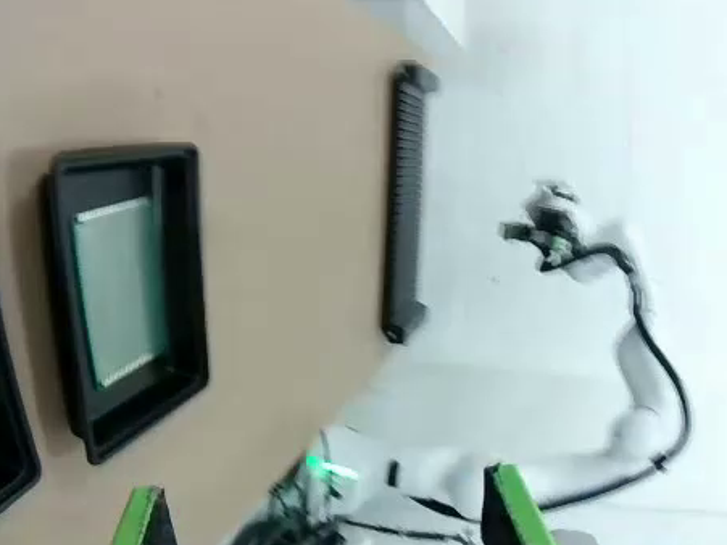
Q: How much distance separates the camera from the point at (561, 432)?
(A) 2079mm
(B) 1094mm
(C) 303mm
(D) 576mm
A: A
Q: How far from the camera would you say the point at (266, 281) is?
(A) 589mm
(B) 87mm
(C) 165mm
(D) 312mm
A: A
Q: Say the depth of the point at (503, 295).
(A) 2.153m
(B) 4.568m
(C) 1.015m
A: A
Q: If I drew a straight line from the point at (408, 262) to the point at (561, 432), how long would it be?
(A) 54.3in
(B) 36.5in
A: A
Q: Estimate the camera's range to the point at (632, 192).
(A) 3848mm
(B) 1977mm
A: B
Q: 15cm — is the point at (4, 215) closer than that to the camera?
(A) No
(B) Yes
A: A
